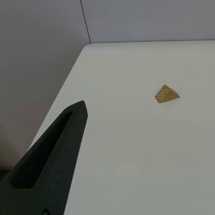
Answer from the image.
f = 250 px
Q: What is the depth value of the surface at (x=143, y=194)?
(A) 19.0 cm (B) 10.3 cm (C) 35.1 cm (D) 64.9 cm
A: (C)
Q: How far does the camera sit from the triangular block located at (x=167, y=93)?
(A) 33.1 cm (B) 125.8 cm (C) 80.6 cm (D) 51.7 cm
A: (D)
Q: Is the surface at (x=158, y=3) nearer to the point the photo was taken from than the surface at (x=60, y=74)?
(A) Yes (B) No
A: (A)
